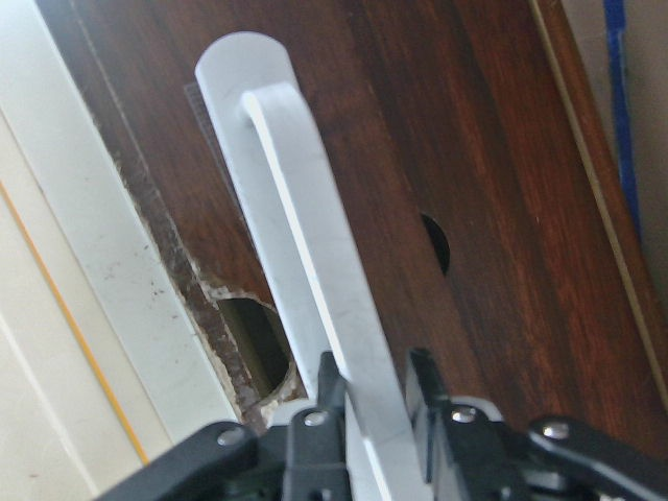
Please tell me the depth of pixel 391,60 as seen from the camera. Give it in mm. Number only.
205
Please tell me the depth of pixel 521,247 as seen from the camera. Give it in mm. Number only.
225
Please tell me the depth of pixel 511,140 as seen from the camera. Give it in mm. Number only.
220
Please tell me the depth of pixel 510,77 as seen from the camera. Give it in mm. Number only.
218
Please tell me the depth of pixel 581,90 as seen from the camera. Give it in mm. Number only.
226
